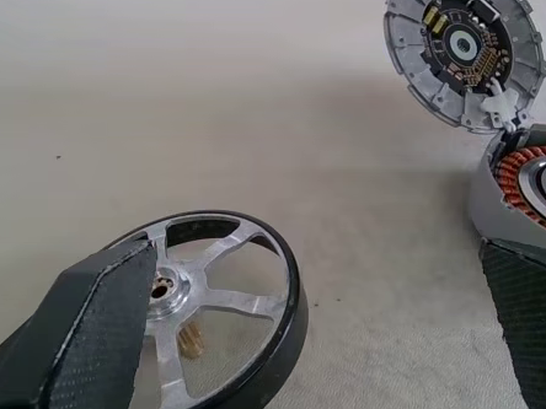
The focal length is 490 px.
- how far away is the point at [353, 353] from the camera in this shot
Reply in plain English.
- The estimated depth of the point at [353, 353] from the camera is 15.3 cm.
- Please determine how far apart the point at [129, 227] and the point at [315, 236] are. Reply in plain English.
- The 3D distance between the point at [129, 227] and the point at [315, 236] comes to 7.2 cm.
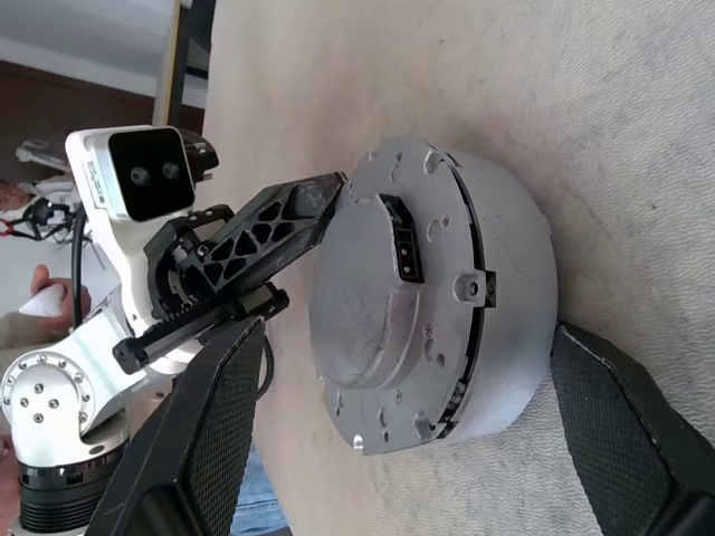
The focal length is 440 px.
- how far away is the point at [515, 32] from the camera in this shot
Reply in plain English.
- The estimated depth of the point at [515, 32] from the camera is 13.6 cm.
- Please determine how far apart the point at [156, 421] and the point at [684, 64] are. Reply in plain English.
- The 3D distance between the point at [156, 421] and the point at [684, 64] comes to 12.4 cm.
